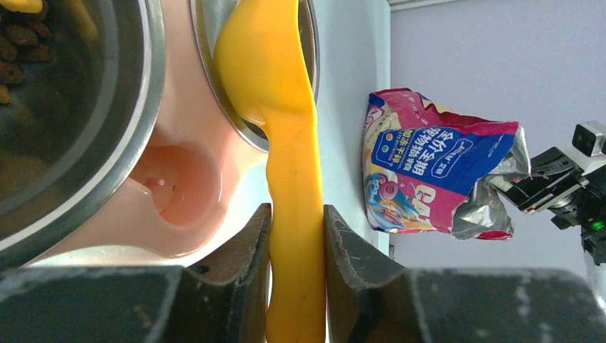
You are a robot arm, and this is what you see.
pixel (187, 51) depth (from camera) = 0.118 m
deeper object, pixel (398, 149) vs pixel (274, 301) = pixel (398, 149)
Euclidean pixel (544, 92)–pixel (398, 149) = 0.570 m
